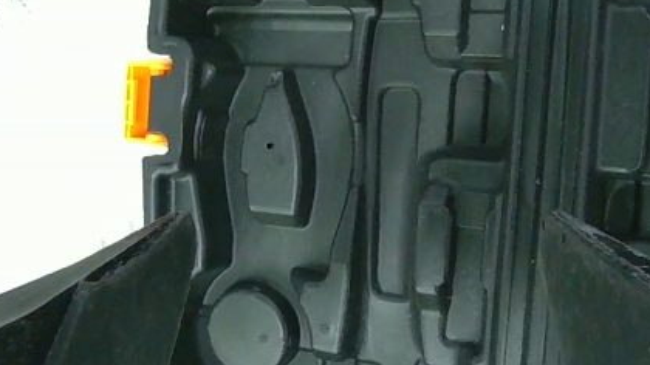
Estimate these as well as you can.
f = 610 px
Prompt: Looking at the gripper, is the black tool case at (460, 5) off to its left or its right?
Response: Right.

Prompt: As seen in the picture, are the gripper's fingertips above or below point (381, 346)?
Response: Above.

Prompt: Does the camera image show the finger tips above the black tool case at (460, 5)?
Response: No.

